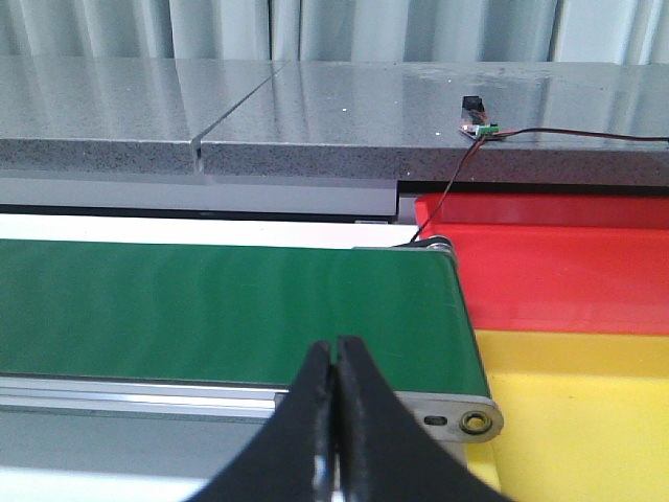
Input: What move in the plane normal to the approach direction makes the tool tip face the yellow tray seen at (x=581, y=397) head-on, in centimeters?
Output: Right by 16 cm; down by 15 cm
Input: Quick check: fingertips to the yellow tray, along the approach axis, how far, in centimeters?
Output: 19 cm
